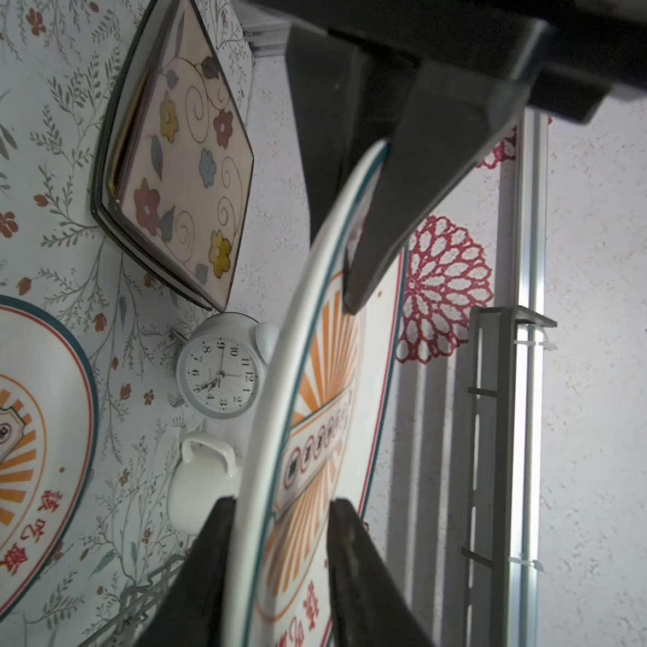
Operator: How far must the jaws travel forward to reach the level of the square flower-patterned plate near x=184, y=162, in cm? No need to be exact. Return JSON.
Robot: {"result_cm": 30}
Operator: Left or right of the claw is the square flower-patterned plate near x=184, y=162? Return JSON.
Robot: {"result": "left"}
